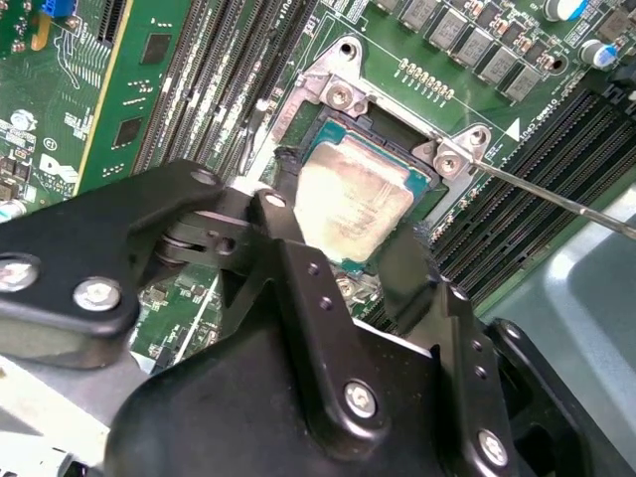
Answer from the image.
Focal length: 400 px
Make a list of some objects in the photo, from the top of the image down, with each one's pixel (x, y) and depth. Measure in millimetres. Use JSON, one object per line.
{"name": "black RAM slot", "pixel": [104, 23], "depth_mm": 120}
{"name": "blue capacitor", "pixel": [598, 55], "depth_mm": 119}
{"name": "green circuit board", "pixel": [107, 91], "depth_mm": 108}
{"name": "thin metal rod", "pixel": [601, 219], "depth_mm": 96}

